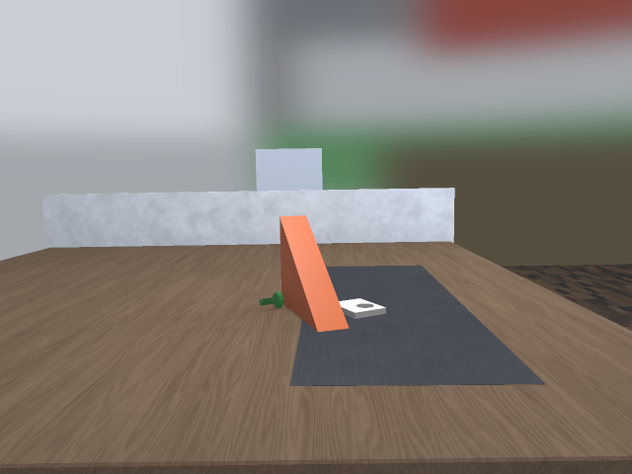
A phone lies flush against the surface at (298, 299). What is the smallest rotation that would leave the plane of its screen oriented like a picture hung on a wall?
0°
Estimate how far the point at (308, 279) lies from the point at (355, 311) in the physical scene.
79mm
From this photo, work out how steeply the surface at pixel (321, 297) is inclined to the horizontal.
38°
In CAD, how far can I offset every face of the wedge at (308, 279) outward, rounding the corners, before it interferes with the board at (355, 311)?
14mm
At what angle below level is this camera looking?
6°
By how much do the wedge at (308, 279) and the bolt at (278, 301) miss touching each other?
8mm
